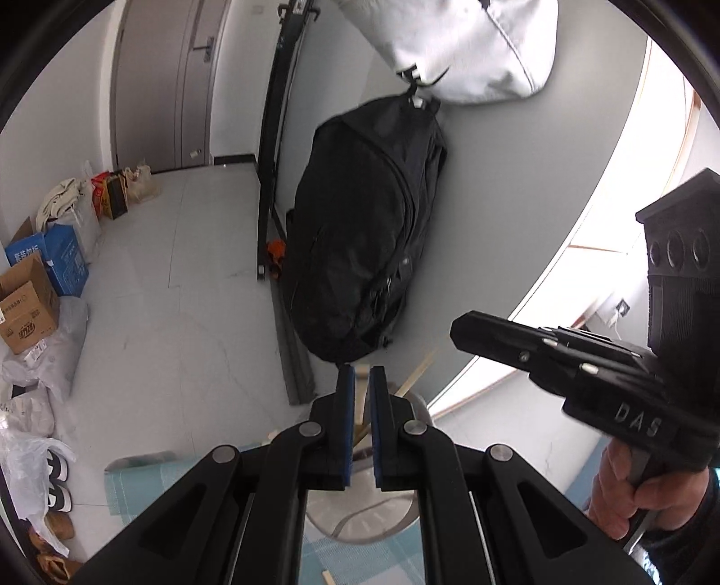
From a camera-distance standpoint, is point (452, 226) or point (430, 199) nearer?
point (430, 199)

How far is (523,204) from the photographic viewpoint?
25.6 centimetres

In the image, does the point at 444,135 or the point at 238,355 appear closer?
the point at 444,135

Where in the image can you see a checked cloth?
[149,482]

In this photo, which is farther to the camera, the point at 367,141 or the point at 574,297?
the point at 574,297

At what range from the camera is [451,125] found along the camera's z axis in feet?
1.017

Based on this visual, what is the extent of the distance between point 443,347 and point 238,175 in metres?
1.913

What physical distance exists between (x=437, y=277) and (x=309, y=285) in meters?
0.200

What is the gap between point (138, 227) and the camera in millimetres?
1088

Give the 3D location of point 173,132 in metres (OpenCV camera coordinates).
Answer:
(-1.405, -1.317, 1.428)

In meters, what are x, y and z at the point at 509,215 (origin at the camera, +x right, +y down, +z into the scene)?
(0.175, -0.107, 0.278)

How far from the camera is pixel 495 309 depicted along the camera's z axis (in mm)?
324

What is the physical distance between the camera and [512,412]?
2.943 feet

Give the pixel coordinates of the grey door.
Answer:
(158,81)

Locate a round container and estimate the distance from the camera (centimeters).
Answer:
(360, 518), 16.7 centimeters

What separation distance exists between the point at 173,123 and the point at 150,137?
22.0 centimetres

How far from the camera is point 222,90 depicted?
1.364 metres

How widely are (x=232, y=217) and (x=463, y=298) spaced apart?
1323mm

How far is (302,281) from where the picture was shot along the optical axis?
46.9 cm

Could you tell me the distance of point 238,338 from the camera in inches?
33.25

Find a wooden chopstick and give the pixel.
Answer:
[360, 396]
